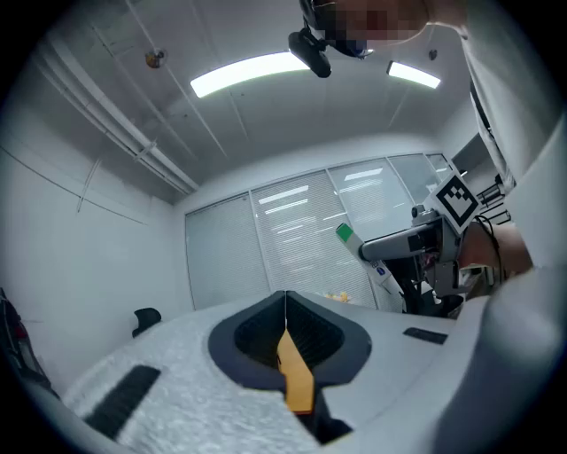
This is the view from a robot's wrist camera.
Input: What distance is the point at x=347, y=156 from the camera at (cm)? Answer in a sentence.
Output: The point at x=347, y=156 has a depth from the camera of 163.1 centimeters.
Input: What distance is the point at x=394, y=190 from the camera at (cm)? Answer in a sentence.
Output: The point at x=394, y=190 has a depth from the camera of 145.7 centimeters.
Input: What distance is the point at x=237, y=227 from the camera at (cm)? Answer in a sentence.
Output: The point at x=237, y=227 has a depth from the camera of 156.9 centimeters.
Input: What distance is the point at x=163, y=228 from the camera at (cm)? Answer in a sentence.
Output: The point at x=163, y=228 has a depth from the camera of 146.6 centimeters.
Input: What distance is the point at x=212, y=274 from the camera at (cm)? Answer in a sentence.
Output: The point at x=212, y=274 has a depth from the camera of 145.8 centimeters.
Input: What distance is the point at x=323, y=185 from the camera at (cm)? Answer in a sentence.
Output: The point at x=323, y=185 has a depth from the camera of 157.4 centimeters.
